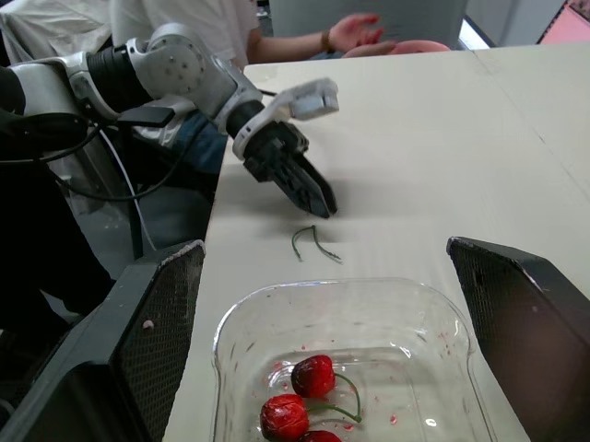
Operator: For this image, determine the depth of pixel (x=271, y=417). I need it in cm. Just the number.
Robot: 23.4
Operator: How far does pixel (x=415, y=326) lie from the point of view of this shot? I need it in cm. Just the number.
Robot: 28.0
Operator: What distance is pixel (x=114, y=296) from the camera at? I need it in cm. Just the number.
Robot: 6.6
